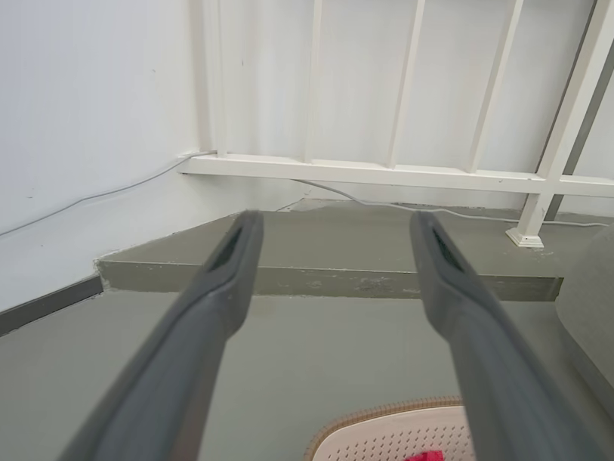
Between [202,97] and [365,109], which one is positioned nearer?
[202,97]

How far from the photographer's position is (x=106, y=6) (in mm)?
576

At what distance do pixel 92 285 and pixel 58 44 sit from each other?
47.2 cm

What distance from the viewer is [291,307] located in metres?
0.805

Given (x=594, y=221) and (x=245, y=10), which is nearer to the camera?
(x=245, y=10)

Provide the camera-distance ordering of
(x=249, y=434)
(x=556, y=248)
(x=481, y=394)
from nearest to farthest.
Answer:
1. (x=481, y=394)
2. (x=249, y=434)
3. (x=556, y=248)

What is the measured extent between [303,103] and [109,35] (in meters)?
0.495

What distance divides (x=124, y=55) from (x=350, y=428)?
681mm

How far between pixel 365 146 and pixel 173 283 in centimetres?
62.7

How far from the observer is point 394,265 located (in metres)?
0.828

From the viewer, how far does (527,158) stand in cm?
104.2

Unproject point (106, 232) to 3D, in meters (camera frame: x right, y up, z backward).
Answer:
(-0.409, -0.003, -0.763)

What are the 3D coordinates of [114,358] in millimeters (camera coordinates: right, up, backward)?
(-342, -227, -678)

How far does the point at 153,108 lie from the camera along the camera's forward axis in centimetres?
71.0

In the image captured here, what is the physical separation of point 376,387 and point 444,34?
0.834m

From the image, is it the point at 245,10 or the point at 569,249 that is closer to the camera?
the point at 245,10

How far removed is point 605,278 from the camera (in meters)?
0.560

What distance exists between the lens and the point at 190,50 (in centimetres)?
70.4

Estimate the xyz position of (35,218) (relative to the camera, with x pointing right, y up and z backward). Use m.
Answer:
(-0.480, 0.021, -0.657)

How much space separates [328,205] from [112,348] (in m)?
0.614

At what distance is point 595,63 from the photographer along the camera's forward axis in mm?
705

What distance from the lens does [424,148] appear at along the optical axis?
3.442ft

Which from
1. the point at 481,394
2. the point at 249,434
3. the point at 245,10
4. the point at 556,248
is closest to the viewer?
the point at 481,394
